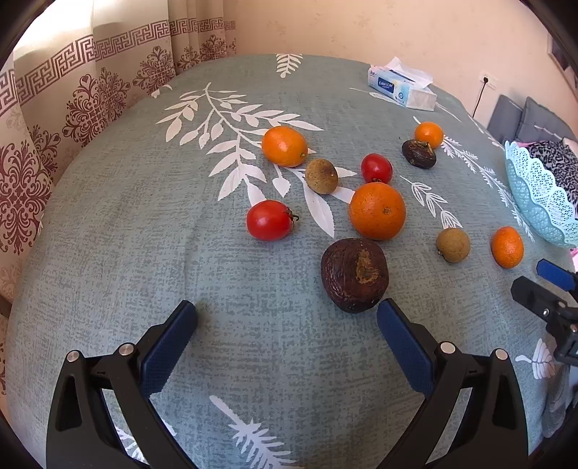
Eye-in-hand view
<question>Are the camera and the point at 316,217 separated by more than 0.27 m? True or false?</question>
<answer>False.</answer>
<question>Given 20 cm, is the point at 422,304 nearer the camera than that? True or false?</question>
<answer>True.</answer>
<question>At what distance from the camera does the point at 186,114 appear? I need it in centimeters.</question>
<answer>23.9 cm.</answer>
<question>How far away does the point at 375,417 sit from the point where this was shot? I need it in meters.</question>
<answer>0.079 m.</answer>
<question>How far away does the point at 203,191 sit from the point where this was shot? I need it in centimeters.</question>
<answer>16.4 cm.</answer>
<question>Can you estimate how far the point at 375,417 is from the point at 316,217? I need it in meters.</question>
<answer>0.132 m.</answer>
